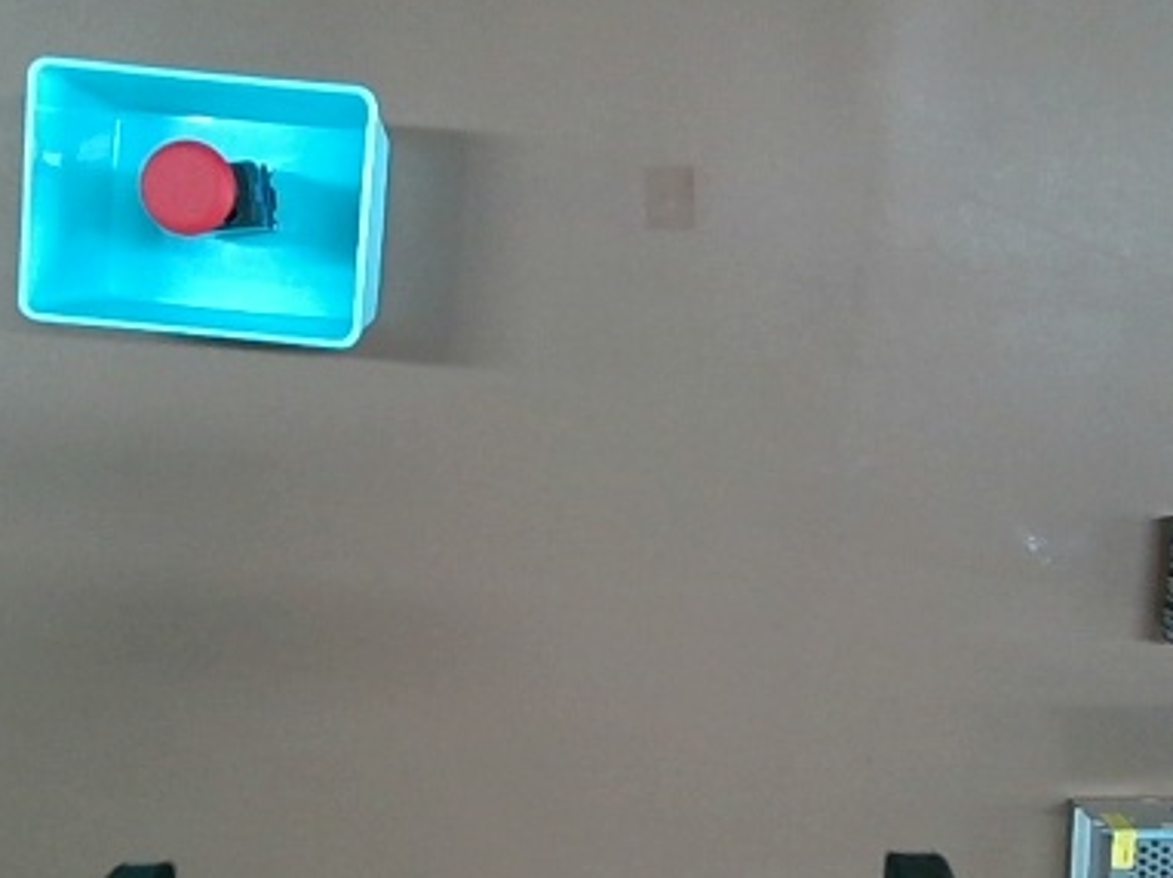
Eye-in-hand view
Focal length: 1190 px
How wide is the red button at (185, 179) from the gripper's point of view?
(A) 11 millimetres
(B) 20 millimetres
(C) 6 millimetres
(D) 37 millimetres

D

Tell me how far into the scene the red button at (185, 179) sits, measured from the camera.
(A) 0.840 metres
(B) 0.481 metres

B

